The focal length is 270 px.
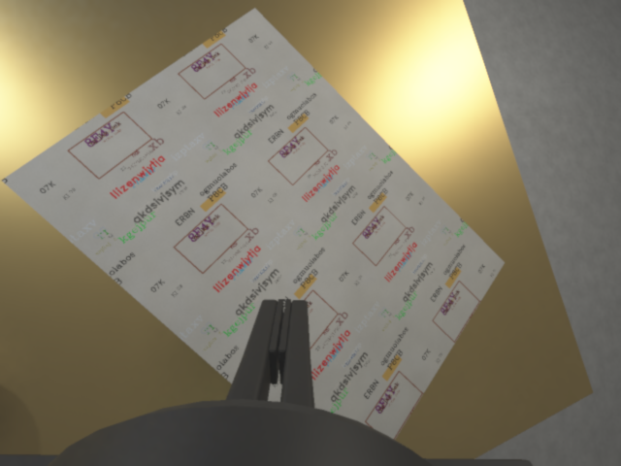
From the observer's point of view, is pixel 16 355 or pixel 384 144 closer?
pixel 16 355

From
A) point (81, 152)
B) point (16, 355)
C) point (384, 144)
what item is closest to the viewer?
point (16, 355)

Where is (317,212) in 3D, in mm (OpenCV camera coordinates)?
(5, -16, 203)

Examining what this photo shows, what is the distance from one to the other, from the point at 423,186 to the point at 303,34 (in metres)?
0.161

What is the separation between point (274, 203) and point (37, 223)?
141mm

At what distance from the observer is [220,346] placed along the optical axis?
0.174 metres

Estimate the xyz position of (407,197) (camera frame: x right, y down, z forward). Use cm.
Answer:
(7.9, -2.9, 22.3)

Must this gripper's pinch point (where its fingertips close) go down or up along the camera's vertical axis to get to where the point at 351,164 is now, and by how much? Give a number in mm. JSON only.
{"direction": "up", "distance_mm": 88}

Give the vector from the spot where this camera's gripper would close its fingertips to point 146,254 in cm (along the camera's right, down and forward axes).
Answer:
(-9.3, -2.0, 5.7)

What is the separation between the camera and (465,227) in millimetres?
233

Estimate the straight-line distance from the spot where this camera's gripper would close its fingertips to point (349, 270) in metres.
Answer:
0.097

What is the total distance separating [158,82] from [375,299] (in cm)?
21.9

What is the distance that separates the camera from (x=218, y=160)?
0.628ft

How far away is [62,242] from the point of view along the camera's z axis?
162 mm

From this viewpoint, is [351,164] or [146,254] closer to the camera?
[146,254]

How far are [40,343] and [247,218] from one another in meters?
0.135

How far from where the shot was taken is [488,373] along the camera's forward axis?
0.712ft

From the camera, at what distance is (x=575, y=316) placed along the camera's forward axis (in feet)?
3.834

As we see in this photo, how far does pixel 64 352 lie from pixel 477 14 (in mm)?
1865

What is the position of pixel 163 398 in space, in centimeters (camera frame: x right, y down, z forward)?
(-8.8, 9.9, 16.2)

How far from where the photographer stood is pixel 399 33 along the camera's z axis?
0.815 ft

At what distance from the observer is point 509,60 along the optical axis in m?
1.311

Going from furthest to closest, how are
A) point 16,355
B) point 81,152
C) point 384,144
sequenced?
1. point 384,144
2. point 81,152
3. point 16,355

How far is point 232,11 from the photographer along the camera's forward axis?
212 mm

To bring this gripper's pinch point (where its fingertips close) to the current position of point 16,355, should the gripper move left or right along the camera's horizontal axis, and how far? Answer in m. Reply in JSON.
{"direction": "left", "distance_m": 0.151}

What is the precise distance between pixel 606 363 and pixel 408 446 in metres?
1.605
